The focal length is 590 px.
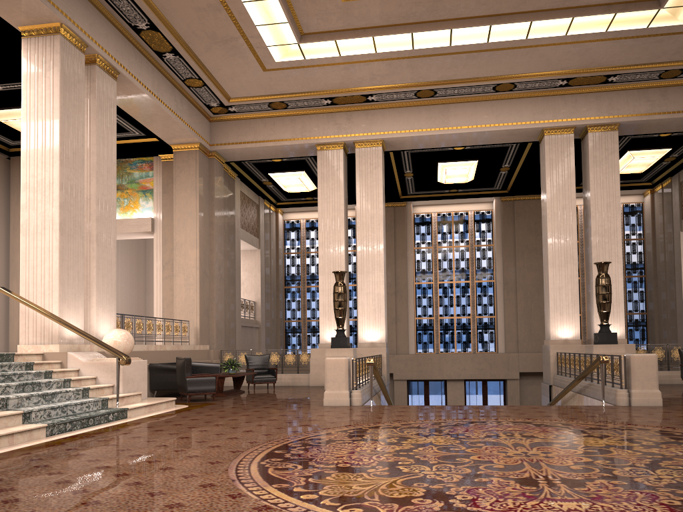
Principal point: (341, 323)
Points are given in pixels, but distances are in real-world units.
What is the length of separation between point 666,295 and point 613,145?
7.57 metres

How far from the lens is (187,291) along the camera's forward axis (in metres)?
15.2

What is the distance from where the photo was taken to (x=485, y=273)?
21.9 m

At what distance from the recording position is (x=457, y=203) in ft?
72.7

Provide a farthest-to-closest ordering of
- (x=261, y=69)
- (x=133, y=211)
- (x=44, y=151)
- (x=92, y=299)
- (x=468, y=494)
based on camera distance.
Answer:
(x=133, y=211), (x=261, y=69), (x=92, y=299), (x=44, y=151), (x=468, y=494)

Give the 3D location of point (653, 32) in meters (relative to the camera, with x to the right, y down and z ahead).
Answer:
(6.36, -5.94, 11.99)

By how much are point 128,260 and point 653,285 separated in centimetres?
1926

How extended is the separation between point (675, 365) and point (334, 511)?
62.1ft

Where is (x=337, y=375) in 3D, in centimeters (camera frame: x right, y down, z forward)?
(-6, 87, 988)

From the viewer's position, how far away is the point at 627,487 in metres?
4.01

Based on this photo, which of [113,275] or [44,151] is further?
[113,275]

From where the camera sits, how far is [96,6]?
10.5m

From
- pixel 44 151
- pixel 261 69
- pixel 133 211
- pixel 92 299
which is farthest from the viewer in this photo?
pixel 133 211

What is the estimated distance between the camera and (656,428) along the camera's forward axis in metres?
6.78

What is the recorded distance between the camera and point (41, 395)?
24.7 ft

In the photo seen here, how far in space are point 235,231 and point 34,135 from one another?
853 centimetres

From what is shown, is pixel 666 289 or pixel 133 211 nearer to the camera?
pixel 133 211

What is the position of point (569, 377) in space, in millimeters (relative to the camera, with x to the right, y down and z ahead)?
(5019, 1181, 12949)

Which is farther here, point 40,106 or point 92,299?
point 92,299

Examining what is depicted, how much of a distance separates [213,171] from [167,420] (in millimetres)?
9598

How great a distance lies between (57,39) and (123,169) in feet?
22.8

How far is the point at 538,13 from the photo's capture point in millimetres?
11424

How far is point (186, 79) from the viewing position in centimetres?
1361
